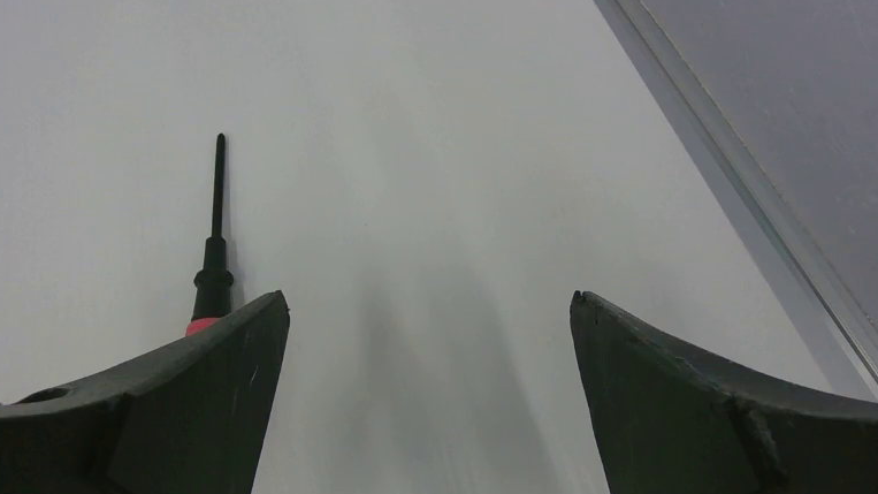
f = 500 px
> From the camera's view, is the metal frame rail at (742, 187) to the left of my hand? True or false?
False
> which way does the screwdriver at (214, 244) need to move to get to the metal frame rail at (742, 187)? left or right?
Right
